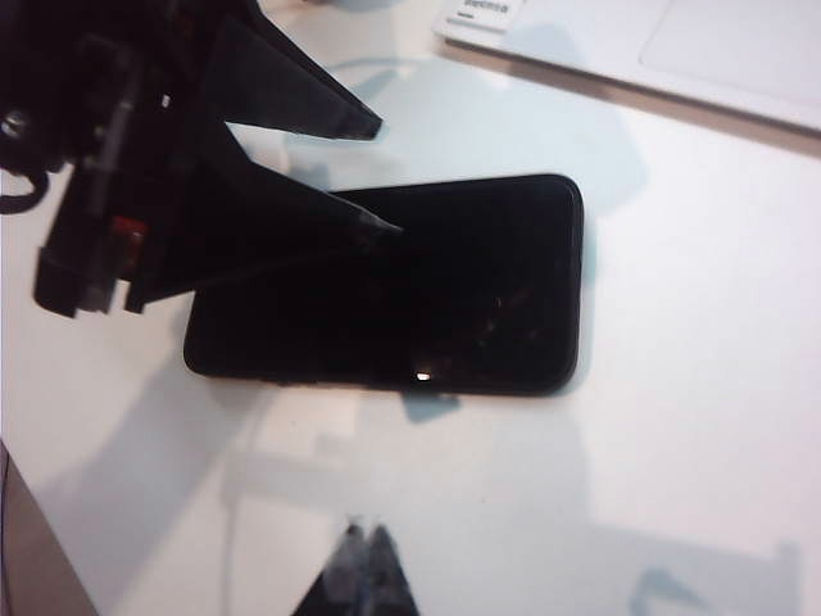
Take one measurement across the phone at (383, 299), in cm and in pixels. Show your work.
Real size ≈ 8.2 cm
Endpoints: (381, 388), (386, 188)
Apparent size = √((386 - 381)² + (388 - 188)²) = 200 px
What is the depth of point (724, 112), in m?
0.20
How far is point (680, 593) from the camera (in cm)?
16.4
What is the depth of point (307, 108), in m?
0.23
